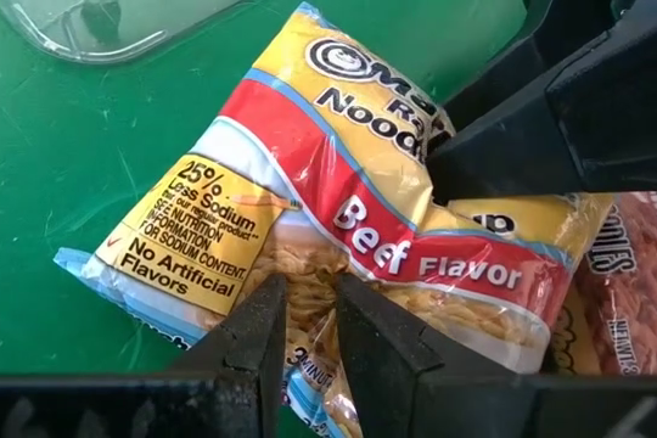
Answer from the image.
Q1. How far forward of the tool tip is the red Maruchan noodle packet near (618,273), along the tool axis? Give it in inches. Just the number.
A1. 0.8

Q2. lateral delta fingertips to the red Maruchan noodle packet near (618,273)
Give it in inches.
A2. 4.1 right

